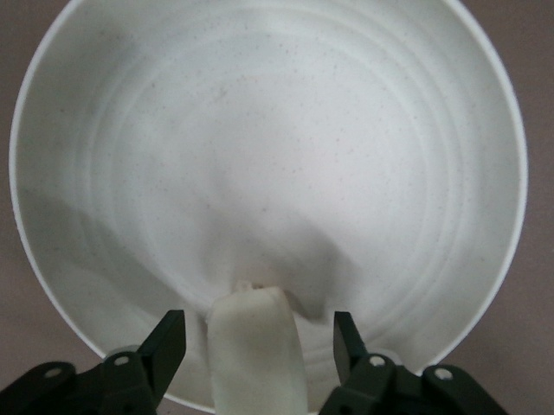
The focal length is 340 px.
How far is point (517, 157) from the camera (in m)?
0.123
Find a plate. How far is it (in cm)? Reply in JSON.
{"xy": [269, 147], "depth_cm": 14.6}
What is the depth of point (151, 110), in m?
0.143
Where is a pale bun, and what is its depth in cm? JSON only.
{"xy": [257, 350], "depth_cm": 13.7}
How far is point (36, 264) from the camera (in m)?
0.142
